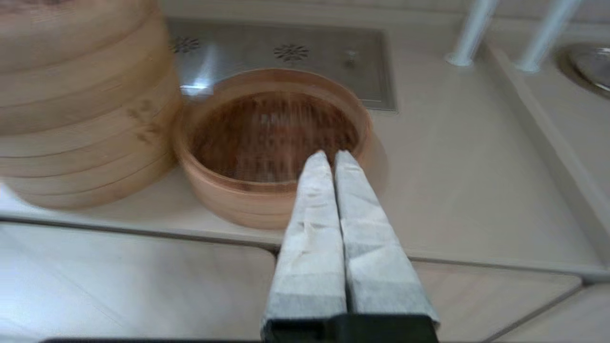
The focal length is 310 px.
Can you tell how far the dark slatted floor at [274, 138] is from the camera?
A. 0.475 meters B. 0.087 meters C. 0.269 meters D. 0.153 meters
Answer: A
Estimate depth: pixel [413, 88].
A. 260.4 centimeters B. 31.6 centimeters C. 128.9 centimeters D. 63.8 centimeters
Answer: D
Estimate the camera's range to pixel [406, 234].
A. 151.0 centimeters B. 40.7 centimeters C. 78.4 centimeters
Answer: B
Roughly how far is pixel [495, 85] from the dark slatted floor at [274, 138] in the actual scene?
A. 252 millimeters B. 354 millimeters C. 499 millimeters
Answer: C
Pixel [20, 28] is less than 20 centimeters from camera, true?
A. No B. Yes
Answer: A
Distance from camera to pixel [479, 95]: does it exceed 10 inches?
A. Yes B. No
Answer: A
